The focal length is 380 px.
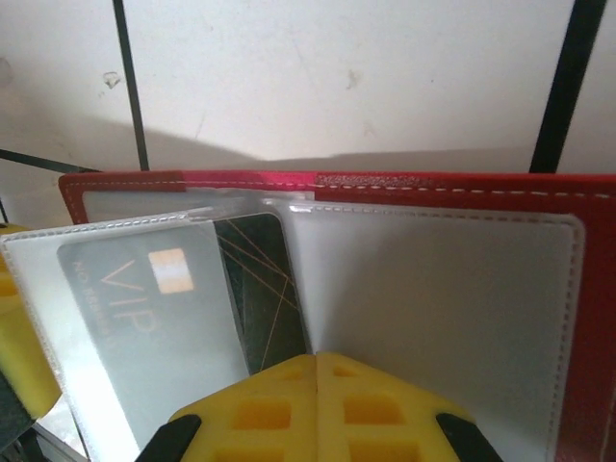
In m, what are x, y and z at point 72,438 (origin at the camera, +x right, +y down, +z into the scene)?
(-0.150, 0.130, 0.240)

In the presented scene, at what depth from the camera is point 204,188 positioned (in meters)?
0.099

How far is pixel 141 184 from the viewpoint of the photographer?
0.360 feet

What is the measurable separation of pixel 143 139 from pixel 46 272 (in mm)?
43

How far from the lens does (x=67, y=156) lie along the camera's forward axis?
128 millimetres

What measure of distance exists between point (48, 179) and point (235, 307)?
3.81 inches

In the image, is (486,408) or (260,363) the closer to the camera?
(486,408)

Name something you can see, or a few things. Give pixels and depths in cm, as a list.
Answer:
- wide sleeve (433, 319): 8.0 cm

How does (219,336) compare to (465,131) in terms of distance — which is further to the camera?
(219,336)

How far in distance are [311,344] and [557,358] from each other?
0.180 ft

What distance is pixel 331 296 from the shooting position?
0.299ft

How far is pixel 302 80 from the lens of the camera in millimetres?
78

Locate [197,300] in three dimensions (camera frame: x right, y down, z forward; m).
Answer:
(-0.028, 0.017, 0.098)

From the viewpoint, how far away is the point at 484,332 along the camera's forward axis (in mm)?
75

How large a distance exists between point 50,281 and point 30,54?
0.251ft

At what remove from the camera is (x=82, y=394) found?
0.105 meters

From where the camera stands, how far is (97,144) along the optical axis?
119 mm
